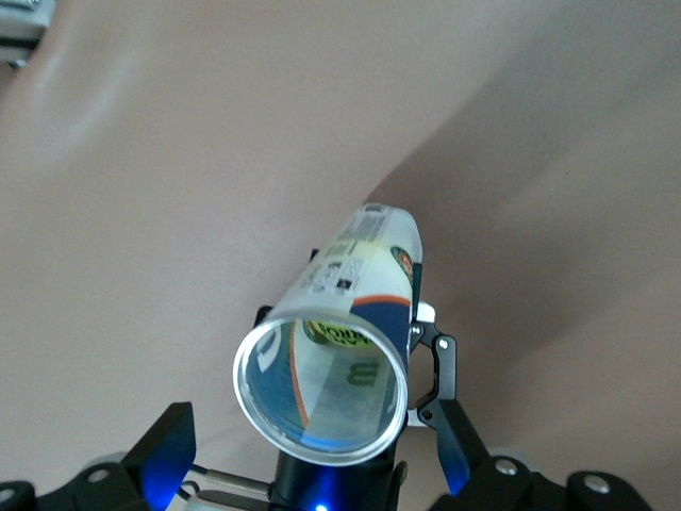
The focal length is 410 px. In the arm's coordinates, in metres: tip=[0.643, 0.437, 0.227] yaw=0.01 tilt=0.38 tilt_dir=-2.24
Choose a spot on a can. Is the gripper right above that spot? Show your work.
Can: at (320, 369)
Spot straight below the gripper: (347, 329)
Error right in the picture: about -0.011 m
Error up in the picture: about -0.018 m
Picture right, in the arm's axes = (cos(yaw), sin(yaw)) = (cos(0.01), sin(0.01)) = (1.000, 0.010)
Picture up, in the arm's axes = (-sin(yaw), cos(yaw)) = (-0.010, 1.000)
Move = error right * picture right + error up * picture up = -0.011 * (1.000, 0.010) + (-0.018) * (-0.010, 1.000) = (-0.011, -0.018) m
Goal = tip + move = (0.643, 0.437) + (-0.011, -0.018) = (0.632, 0.419) m
Distance to move = sqrt((-0.011)^2 + (-0.018)^2) = 0.021 m
Lined up (within 0.02 m)? 0.021 >= 0.02, so no
